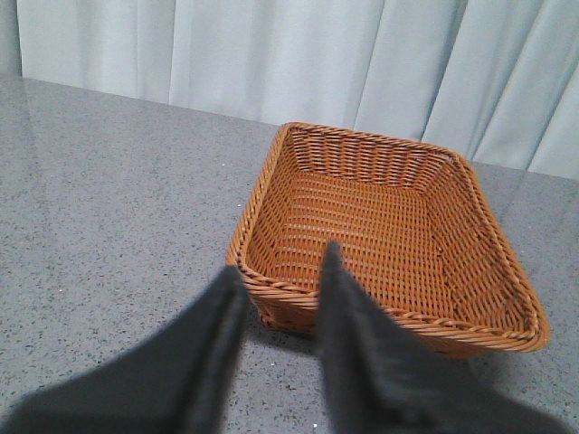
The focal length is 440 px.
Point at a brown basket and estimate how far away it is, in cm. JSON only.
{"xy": [404, 208], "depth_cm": 55.3}
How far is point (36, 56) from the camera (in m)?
0.737
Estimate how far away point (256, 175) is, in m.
0.592
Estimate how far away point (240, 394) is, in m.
0.311
